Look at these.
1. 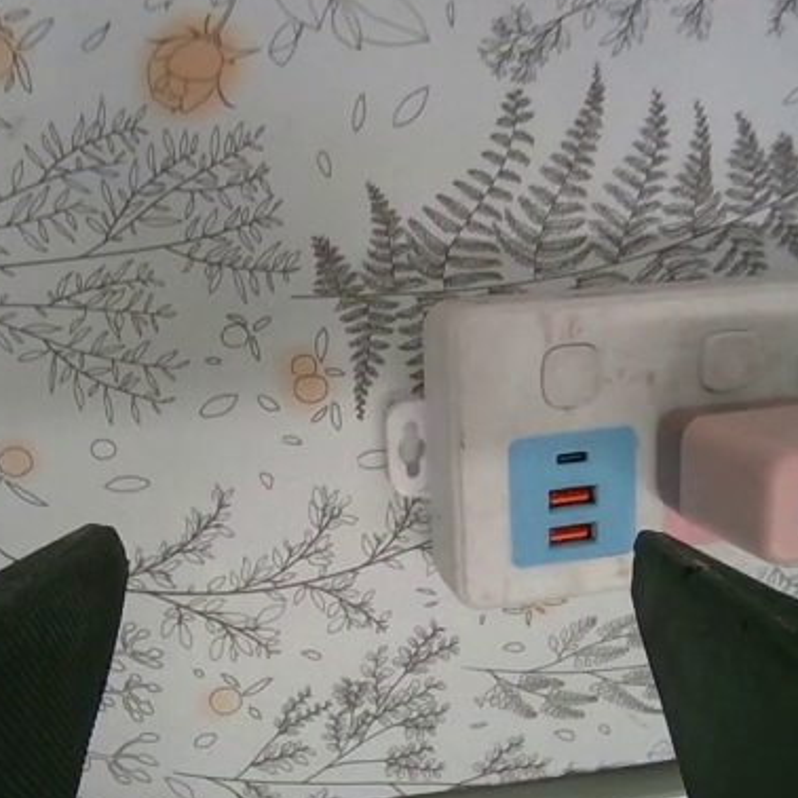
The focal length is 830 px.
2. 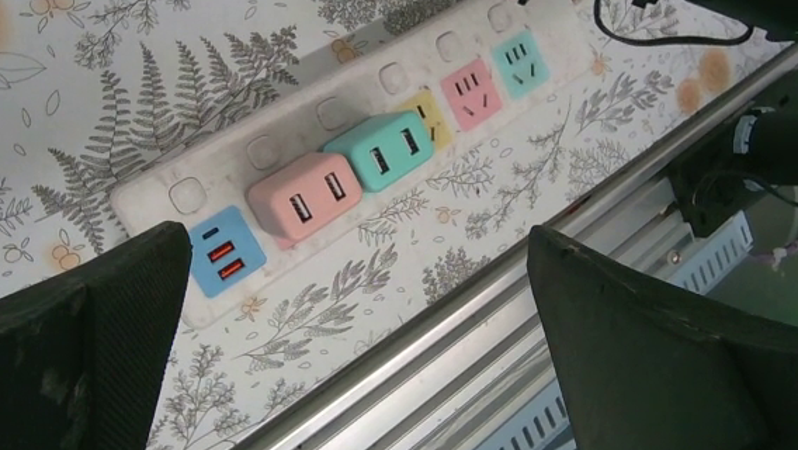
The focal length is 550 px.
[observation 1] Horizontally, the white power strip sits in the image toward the right.
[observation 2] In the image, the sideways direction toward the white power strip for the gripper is left.
